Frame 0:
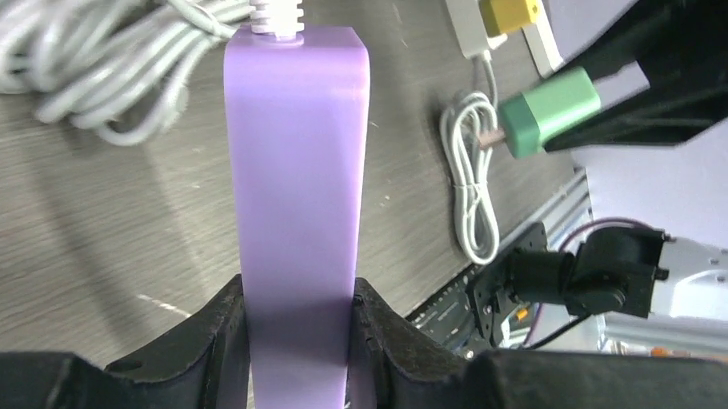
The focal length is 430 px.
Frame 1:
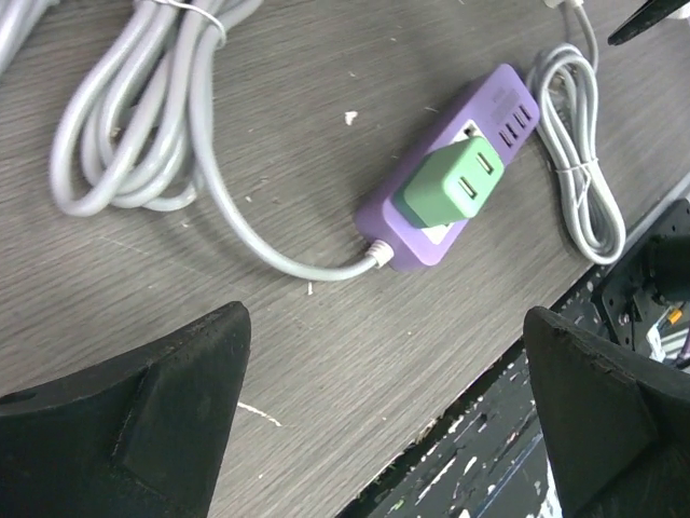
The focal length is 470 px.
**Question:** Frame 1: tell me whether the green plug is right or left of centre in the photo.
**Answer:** right

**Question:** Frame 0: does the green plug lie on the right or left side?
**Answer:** right

